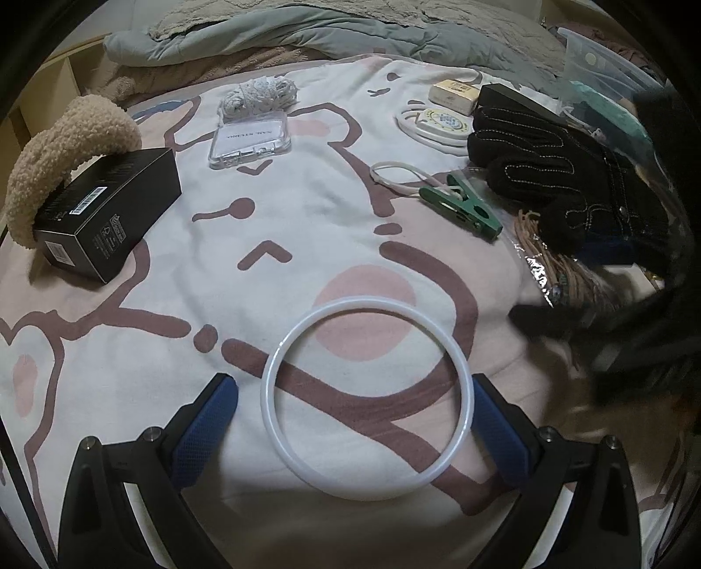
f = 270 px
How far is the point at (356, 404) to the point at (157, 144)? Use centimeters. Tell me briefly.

As the crow flies, the point at (356, 404) to the point at (157, 144) is 31.7 centimeters.

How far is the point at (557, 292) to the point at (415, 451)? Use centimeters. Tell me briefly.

As the crow flies, the point at (557, 292) to the point at (415, 451) is 11.8 centimeters.

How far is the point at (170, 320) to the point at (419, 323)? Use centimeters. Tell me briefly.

As the crow flies, the point at (170, 320) to the point at (419, 323) is 11.7 centimeters.

